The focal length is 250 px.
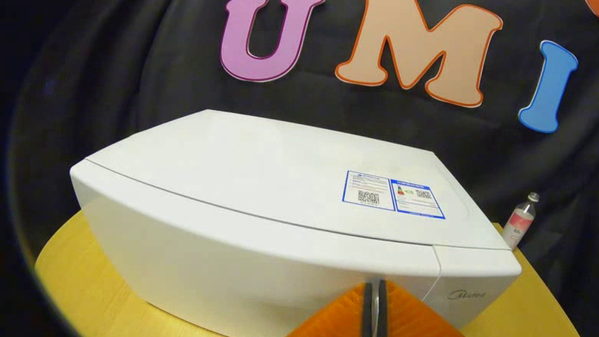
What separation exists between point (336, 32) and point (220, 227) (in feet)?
1.78

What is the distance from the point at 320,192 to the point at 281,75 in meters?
0.50

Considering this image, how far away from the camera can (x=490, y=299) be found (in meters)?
0.11

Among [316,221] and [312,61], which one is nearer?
[316,221]

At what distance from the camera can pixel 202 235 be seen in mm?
127

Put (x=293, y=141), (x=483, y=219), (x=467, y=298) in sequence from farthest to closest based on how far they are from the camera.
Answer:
1. (x=293, y=141)
2. (x=483, y=219)
3. (x=467, y=298)

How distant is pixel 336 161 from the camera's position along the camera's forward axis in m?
0.24

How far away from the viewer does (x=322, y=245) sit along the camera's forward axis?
0.414ft

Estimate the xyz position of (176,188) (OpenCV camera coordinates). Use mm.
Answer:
(-89, 15, 160)

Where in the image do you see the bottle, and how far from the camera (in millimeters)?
(520, 221), 359 millimeters

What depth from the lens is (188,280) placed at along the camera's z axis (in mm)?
157

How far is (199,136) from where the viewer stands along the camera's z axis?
259mm

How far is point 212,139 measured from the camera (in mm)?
255

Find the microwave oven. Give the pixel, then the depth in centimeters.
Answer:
(282, 218), 14.4 centimeters

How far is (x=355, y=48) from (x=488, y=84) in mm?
323

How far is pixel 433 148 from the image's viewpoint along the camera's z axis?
0.51m

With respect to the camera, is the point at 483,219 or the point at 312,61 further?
the point at 312,61

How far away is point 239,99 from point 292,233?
0.60 metres

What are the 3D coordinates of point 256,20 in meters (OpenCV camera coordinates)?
(-0.154, -0.451, 0.558)
